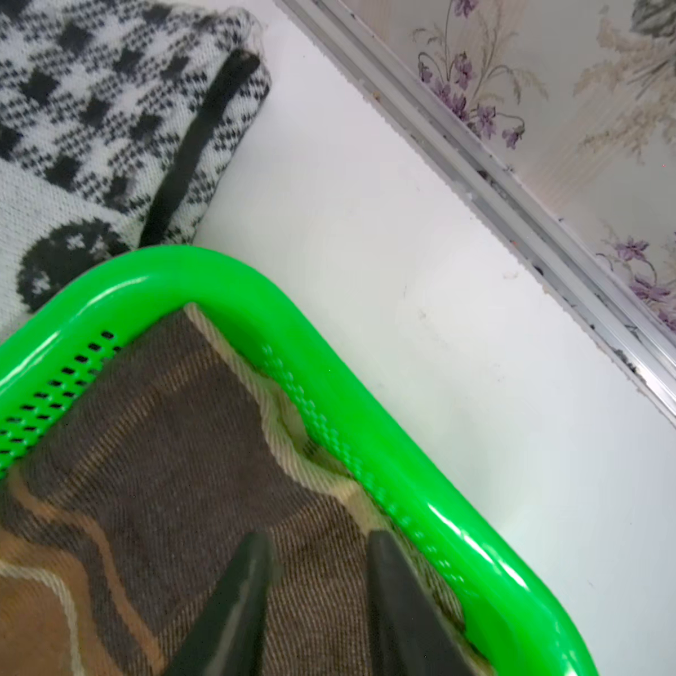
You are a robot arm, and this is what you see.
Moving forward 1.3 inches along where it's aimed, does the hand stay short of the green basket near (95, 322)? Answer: yes
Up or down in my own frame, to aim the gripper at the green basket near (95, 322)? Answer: up
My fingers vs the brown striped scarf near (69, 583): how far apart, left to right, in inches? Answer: 4.6 inches left
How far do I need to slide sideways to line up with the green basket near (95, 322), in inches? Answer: 3.6 inches left
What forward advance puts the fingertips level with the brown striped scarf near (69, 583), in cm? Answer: 5.0 centimeters
